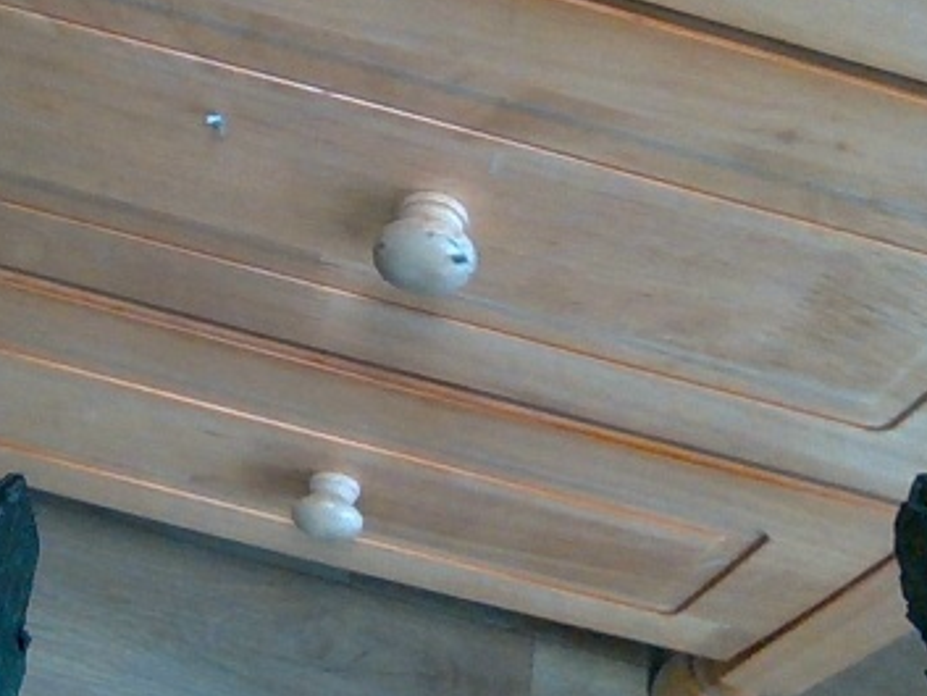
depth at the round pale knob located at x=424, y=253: 24.5 centimetres
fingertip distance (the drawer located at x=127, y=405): 27.9 centimetres
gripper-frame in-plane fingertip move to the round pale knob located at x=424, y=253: right by 0.5 centimetres, then down by 5.0 centimetres
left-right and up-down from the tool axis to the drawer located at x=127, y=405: left by 9.1 centimetres, then down by 15.4 centimetres
